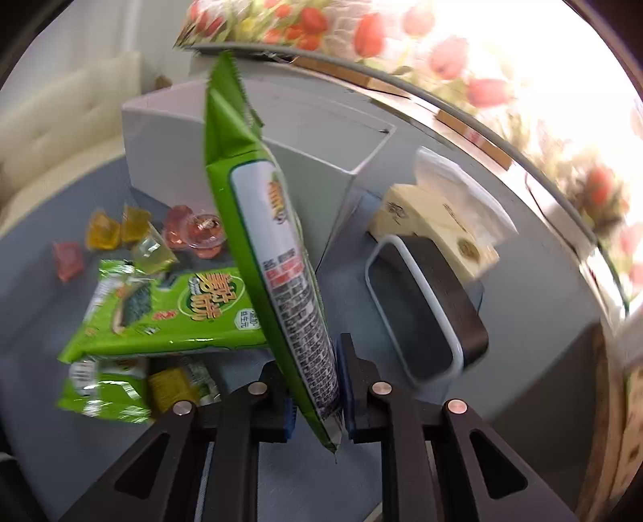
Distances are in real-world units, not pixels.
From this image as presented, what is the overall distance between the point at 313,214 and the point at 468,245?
0.161 m

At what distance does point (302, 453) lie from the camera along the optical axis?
0.147m

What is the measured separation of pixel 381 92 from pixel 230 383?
62.3 centimetres

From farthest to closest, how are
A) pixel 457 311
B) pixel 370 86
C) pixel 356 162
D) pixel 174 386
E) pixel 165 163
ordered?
pixel 370 86 → pixel 356 162 → pixel 165 163 → pixel 457 311 → pixel 174 386

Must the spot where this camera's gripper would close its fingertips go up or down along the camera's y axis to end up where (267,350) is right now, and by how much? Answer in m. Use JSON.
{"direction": "down", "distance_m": 0.022}

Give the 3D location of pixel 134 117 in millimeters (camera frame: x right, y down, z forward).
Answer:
(-196, -172, 167)

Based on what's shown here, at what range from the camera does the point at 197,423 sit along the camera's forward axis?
0.061 metres

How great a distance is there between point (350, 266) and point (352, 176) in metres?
0.130

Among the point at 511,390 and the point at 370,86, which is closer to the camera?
the point at 511,390

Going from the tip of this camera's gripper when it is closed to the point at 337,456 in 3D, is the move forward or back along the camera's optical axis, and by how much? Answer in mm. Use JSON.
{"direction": "forward", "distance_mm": 21}

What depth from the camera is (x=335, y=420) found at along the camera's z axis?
7.6cm

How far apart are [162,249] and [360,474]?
244mm

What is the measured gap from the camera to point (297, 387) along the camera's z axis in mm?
66

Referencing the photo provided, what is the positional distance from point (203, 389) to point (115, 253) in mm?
178

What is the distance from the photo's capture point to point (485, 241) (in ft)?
0.710

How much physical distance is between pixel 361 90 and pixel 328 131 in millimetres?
200

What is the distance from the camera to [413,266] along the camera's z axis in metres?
0.191

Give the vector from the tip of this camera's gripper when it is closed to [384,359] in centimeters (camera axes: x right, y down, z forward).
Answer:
(6.0, 3.7, 8.0)

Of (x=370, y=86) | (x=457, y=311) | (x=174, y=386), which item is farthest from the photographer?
(x=370, y=86)

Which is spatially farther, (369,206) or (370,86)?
(370,86)

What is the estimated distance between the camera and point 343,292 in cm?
24.3

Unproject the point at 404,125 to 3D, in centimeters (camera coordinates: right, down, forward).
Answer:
(15.3, -26.9, 35.5)

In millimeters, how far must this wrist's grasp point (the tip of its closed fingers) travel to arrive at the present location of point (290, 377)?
65

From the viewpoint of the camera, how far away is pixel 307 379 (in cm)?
6.6

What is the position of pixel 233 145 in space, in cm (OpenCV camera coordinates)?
(-2.0, -3.1, 5.0)

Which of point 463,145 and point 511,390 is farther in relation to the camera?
point 463,145

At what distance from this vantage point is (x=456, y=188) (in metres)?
0.209
